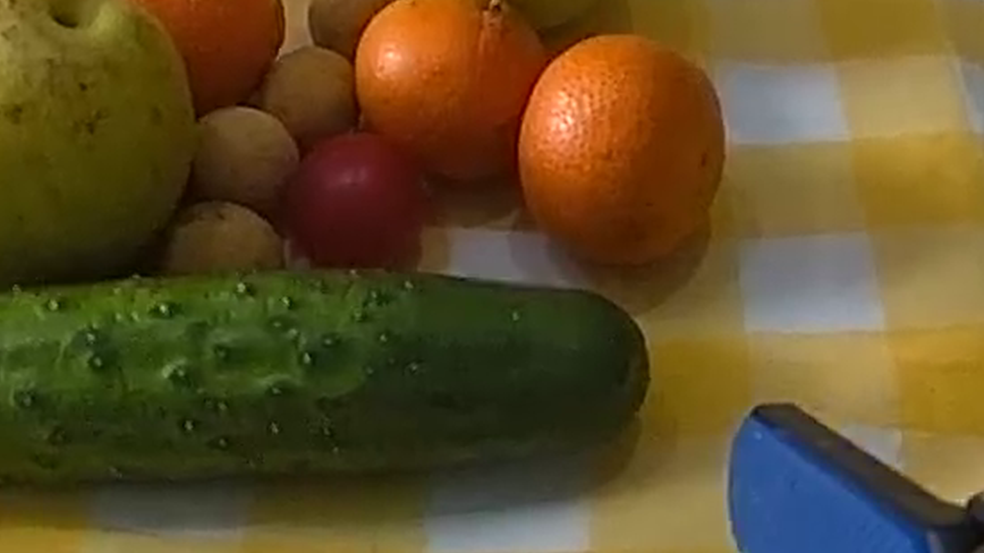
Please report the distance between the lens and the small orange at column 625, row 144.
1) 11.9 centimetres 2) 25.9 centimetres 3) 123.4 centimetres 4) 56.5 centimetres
2)
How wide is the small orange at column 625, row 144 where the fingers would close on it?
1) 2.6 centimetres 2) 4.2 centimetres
2)
